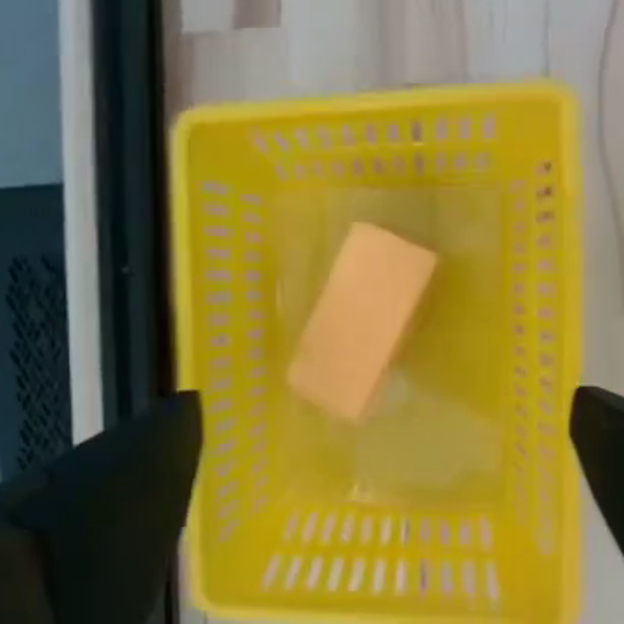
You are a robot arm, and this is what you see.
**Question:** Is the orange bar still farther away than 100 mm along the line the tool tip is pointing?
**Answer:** No

